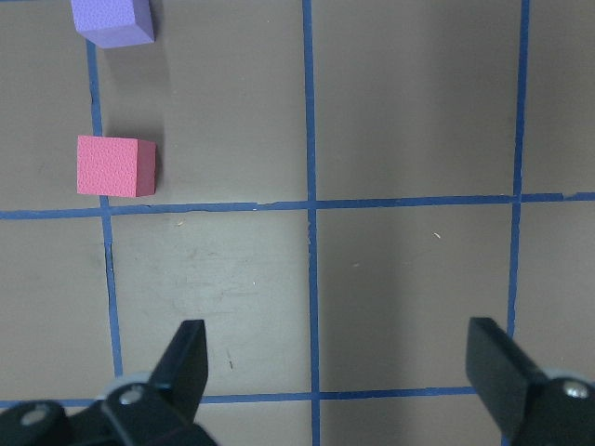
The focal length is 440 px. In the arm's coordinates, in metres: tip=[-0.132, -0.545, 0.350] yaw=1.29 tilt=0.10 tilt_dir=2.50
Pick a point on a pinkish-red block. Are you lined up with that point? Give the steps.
Pinkish-red block: at (114, 166)
Where the gripper would land: (311, 220)
Offset right in the picture ≈ -0.200 m
Offset up in the picture ≈ 0.065 m
Picture right, in the arm's axes = (cos(yaw), sin(yaw)) = (cos(1.29), sin(1.29)) = (0.277, 0.961)
Picture up, in the arm's axes = (-sin(yaw), cos(yaw)) = (-0.961, 0.277)
Move = offset right · picture right + offset up · picture up = -0.200 · (0.277, 0.961) + 0.065 · (-0.961, 0.277) = (-0.118, -0.174) m
New position = tip + move = (-0.132, -0.545) + (-0.118, -0.174) = (-0.250, -0.719) m
Distance to move = √((-0.118)² + (-0.174)²) = 0.210 m
Lined up (within 0.02 m)? 0.210 ≥ 0.02, so no
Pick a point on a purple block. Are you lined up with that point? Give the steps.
Purple block: at (112, 23)
Where the gripper would land: (311, 220)
Offset right in the picture ≈ -0.190 m
Offset up in the picture ≈ 0.202 m
Picture right, in the arm's axes = (cos(yaw), sin(yaw)) = (cos(1.29), sin(1.29)) = (0.277, 0.961)
Picture up, in the arm's axes = (-sin(yaw), cos(yaw)) = (-0.961, 0.277)
Move = offset right · picture right + offset up · picture up = -0.190 · (0.277, 0.961) + 0.202 · (-0.961, 0.277) = (-0.247, -0.127) m
New position = tip + move = (-0.132, -0.545) + (-0.247, -0.127) = (-0.379, -0.672) m
Distance to move = √((-0.247)² + (-0.127)²) = 0.278 m
Lined up (within 0.02 m)? 0.278 ≥ 0.02, so no
